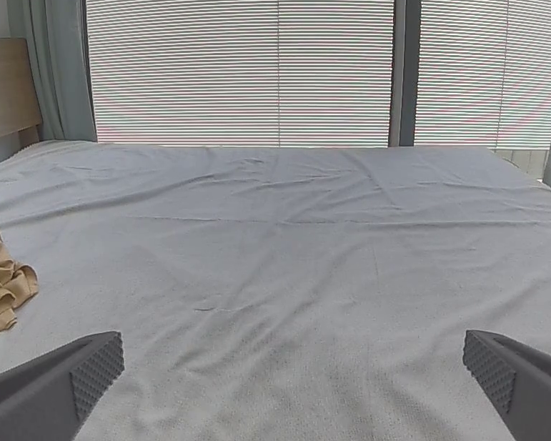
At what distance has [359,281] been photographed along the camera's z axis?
63.0 centimetres

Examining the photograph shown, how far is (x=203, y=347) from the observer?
51.0cm

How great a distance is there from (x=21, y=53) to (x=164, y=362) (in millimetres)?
1551

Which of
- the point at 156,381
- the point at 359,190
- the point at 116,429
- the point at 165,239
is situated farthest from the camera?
the point at 359,190

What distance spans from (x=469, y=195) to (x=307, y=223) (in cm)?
47.0

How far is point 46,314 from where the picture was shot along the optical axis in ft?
1.82

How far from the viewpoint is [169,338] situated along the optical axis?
1.720 ft

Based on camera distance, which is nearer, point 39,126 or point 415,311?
point 415,311

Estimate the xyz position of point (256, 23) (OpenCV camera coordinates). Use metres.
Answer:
(-0.083, -0.810, 1.391)

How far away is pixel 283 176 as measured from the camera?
1115 mm

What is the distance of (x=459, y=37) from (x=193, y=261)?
1330 millimetres

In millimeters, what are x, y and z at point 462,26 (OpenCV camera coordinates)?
(761, -759, 1246)

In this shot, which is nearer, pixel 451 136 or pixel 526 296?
pixel 526 296

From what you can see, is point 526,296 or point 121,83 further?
point 121,83

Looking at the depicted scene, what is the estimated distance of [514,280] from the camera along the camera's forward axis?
23.12 inches

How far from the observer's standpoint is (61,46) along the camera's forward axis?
4.297ft

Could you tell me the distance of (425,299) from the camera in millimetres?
572

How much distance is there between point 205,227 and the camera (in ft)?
2.71

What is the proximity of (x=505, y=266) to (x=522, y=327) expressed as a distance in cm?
18.0

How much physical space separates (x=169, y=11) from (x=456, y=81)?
49.35 inches

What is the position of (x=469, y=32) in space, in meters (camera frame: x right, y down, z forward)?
(0.795, -0.736, 1.254)

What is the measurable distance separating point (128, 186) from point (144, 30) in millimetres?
819

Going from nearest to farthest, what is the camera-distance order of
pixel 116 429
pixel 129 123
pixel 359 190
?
pixel 116 429 → pixel 359 190 → pixel 129 123
